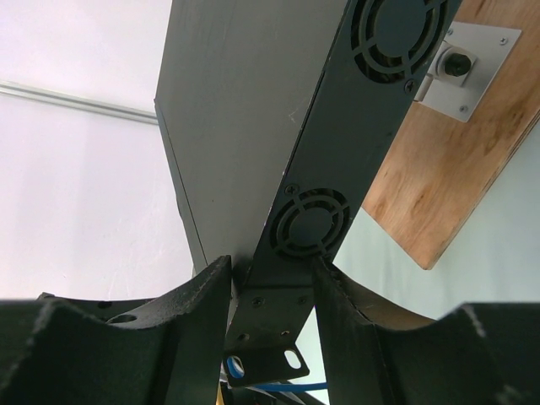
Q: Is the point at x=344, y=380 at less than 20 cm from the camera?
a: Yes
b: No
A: a: Yes
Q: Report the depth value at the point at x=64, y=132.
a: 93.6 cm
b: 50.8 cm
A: a: 93.6 cm
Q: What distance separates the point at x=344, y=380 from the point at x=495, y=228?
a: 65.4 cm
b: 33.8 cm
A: b: 33.8 cm
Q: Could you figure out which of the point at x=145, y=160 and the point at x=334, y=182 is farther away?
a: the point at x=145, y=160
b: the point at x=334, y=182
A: a: the point at x=145, y=160
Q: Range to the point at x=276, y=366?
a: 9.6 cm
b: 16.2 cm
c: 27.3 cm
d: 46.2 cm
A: b: 16.2 cm
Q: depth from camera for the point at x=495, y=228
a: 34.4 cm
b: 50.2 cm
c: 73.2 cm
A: a: 34.4 cm
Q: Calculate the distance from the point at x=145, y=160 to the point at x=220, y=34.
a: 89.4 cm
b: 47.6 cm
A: a: 89.4 cm
